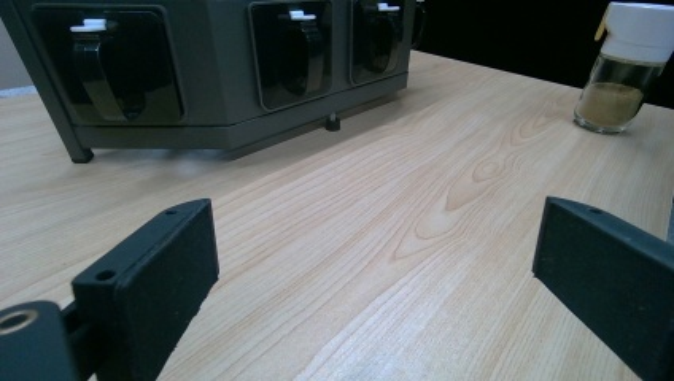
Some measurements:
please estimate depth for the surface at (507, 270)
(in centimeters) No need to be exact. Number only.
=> 21
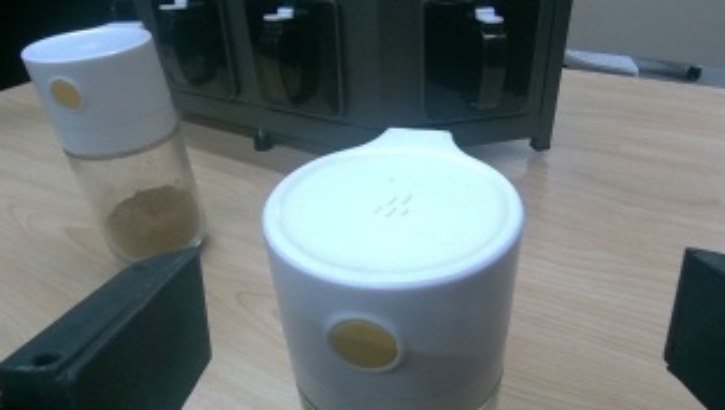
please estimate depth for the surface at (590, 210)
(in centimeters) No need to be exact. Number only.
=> 34
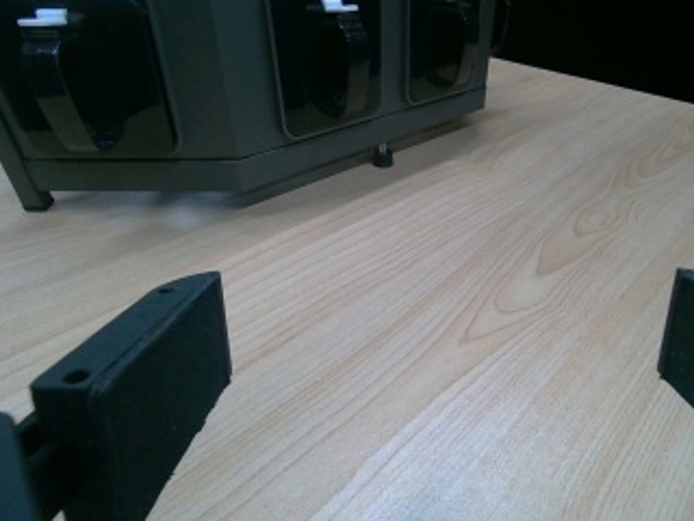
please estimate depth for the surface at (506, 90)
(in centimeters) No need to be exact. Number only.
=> 53
